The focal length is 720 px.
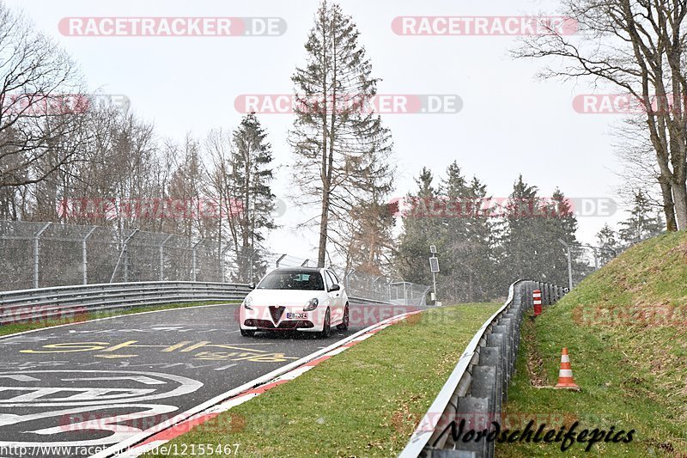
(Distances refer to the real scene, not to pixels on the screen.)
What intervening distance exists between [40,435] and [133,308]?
16.1 metres

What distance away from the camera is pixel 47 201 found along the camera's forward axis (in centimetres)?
3994

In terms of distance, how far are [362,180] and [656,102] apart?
62.5 ft

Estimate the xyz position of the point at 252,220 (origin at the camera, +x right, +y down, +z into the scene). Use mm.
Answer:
(-7261, -682, 57344)

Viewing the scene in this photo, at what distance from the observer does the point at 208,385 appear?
28.5ft

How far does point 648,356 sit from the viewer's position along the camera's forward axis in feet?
39.0

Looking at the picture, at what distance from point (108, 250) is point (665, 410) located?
16.6 meters

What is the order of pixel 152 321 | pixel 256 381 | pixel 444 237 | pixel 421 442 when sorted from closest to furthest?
1. pixel 421 442
2. pixel 256 381
3. pixel 152 321
4. pixel 444 237

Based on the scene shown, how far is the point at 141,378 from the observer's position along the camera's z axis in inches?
364

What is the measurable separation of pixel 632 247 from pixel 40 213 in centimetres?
3081

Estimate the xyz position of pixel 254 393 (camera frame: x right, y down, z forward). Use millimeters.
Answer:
(-980, 1818, 7965)

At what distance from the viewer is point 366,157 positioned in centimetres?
4328

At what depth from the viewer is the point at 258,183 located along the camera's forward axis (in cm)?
5691

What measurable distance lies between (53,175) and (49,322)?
1990cm

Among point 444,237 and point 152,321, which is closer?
point 152,321

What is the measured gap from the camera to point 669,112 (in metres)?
25.3

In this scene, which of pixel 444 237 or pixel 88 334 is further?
pixel 444 237

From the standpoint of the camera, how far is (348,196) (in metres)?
41.9

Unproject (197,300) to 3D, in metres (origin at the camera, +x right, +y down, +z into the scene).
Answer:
(-5.21, 2.54, 25.69)

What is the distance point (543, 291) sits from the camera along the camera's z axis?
91.1 ft

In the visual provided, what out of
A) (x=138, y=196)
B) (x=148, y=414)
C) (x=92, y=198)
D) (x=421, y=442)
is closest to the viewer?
(x=421, y=442)

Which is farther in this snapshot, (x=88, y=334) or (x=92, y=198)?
(x=92, y=198)

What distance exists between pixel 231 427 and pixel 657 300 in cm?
1122
